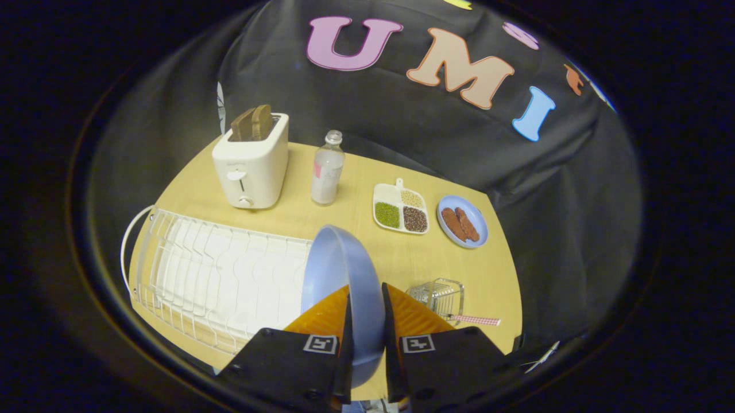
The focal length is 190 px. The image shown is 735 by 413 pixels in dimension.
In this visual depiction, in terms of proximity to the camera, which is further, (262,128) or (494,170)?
(494,170)

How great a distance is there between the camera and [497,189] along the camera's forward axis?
773 millimetres

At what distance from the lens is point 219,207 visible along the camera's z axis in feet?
1.137

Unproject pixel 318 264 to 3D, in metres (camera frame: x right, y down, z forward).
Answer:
(-0.072, 0.077, 0.234)

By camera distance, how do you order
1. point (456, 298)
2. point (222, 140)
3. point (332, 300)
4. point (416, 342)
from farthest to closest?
point (456, 298), point (222, 140), point (332, 300), point (416, 342)

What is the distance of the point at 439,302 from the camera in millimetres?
362

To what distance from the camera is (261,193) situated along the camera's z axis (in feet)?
1.133

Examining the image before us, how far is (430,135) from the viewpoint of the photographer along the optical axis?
636mm

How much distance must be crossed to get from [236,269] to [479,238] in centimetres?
63.7

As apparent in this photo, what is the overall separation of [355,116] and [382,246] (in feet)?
1.757

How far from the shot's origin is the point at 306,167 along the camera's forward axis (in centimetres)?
51.5

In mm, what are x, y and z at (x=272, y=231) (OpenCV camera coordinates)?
(-217, 44, 368)

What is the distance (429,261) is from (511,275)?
36.0 centimetres

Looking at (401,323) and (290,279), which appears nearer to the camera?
(401,323)

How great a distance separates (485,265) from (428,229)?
0.230 m

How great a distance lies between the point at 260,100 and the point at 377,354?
0.865m

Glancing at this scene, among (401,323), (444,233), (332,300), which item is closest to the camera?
(401,323)

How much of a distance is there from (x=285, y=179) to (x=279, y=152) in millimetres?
116

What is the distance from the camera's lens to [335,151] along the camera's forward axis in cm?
33.9

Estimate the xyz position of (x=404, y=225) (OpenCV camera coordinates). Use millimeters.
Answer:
(80, 34, 464)

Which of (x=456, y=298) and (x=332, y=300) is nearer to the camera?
(x=332, y=300)

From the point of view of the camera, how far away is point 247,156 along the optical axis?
26.9 cm

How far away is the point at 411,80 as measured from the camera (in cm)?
46.2
